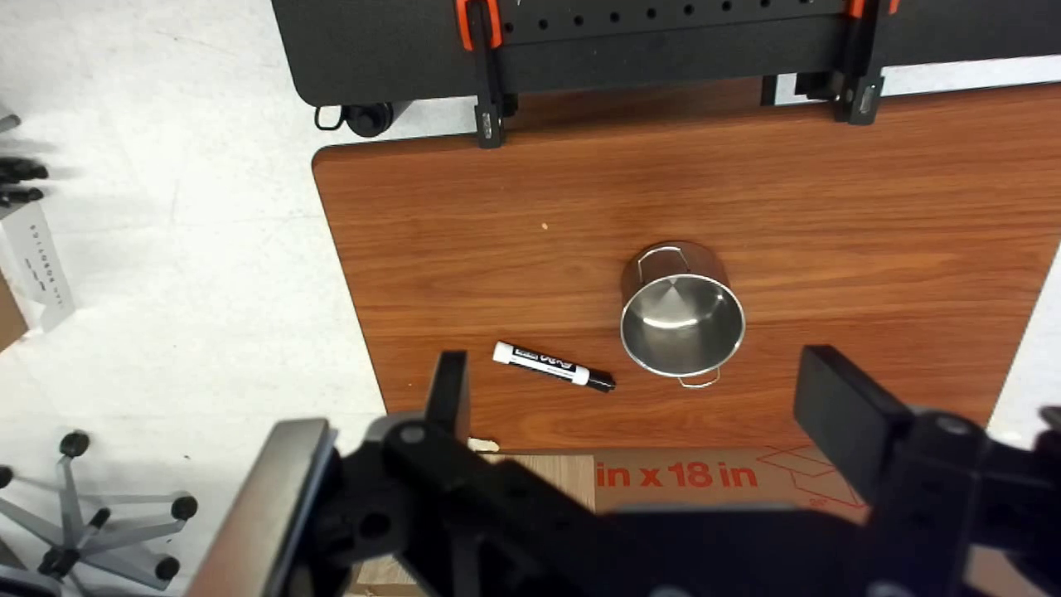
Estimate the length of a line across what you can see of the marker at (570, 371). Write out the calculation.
True span: about 12.1 cm
Opposite edges: (494, 350), (615, 384)
Span in pixels = sqrt((615 - 494)^2 + (384 - 350)^2) = 126 px
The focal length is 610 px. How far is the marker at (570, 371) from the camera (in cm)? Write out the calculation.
Depth = focal length * true span / span in pixels = 610 * 12.1 / 126 = 58.6 cm
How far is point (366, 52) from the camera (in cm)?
46.2
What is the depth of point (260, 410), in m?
1.84
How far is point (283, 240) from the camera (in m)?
1.48
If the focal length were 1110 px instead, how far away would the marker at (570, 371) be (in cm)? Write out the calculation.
Depth = focal length * true span / span in pixels = 1110 * 12.1 / 126 = 106.6 cm
